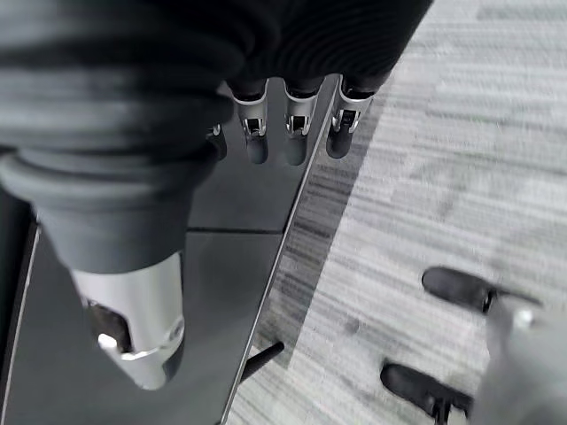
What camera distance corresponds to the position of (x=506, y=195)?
0.497 metres

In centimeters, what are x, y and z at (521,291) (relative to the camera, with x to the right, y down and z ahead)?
(42.8, 11.0, 47.2)

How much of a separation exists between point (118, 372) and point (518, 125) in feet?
2.347

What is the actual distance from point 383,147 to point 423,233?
0.206 meters

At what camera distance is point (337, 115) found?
140 millimetres

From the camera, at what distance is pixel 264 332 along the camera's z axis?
748 millimetres

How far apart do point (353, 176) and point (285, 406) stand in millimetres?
591

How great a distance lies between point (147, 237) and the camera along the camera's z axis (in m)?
0.062

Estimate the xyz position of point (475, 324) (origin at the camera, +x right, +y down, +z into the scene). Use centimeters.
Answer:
(37.2, 17.6, 50.5)

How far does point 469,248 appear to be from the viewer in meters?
0.517

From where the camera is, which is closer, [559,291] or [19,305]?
[19,305]

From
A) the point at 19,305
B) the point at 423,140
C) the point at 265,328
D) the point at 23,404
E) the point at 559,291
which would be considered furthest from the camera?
the point at 265,328

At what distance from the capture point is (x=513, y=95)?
505 mm

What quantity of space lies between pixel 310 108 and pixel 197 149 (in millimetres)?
105

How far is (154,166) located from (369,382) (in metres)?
0.685

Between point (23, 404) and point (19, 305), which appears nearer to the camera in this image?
point (19, 305)

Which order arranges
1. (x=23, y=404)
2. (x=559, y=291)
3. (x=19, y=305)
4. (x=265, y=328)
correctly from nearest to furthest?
1. (x=19, y=305)
2. (x=23, y=404)
3. (x=559, y=291)
4. (x=265, y=328)

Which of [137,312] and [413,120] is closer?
[137,312]

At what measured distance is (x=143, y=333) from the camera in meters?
0.069

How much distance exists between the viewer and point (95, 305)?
2.59 inches

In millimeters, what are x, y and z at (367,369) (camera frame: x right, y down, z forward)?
(210, 308, 603)

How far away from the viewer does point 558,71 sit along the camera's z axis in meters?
0.471

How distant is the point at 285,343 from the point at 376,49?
72.4cm
